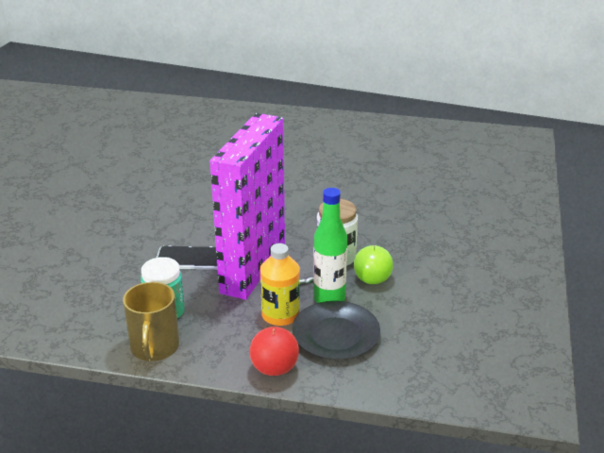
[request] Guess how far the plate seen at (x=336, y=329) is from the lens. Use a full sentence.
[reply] From the viewpoint of this photo, the plate seen at (x=336, y=329) is 1.51 meters away.
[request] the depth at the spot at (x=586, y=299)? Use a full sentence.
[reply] The camera sees the spot at (x=586, y=299) at a depth of 2.68 meters.
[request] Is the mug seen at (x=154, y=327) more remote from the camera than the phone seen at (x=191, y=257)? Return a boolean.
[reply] false
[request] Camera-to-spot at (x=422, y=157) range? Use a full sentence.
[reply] In this image, the depth of the spot at (x=422, y=157) is roughly 2.04 meters.
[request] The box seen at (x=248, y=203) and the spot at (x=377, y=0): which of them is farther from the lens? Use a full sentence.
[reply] In this photo, of the box seen at (x=248, y=203) and the spot at (x=377, y=0), the more distant one is the spot at (x=377, y=0).
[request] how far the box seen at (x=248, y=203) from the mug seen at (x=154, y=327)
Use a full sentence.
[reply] The vector from the box seen at (x=248, y=203) to the mug seen at (x=154, y=327) has a length of 0.27 meters.
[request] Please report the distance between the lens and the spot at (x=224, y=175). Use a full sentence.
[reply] The photo places the spot at (x=224, y=175) at a depth of 1.45 meters.
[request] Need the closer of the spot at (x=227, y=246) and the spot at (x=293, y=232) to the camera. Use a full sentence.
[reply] From the camera's viewpoint, the closer of the spot at (x=227, y=246) and the spot at (x=293, y=232) is the spot at (x=227, y=246).
